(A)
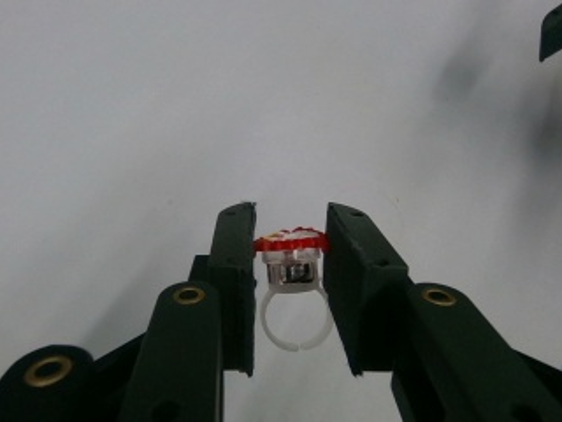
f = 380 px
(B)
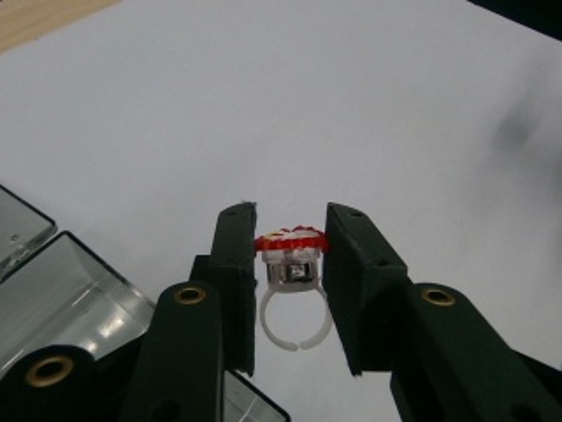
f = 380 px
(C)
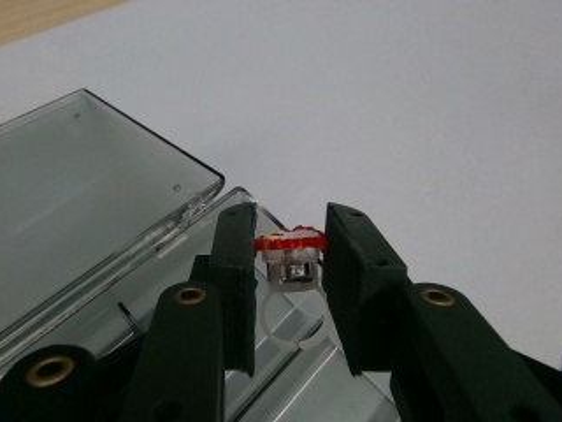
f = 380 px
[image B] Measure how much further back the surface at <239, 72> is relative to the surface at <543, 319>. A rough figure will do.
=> Approximately 8 cm
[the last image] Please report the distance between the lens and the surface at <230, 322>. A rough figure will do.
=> Approximately 8 cm
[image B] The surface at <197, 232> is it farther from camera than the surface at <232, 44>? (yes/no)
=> No
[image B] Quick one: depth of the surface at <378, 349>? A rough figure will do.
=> Approximately 8 cm
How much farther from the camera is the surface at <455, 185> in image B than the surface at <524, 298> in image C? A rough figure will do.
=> 8 cm
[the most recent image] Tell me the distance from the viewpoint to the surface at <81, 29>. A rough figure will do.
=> Approximately 26 cm
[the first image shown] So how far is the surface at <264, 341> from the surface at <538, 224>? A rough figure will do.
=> Approximately 17 cm
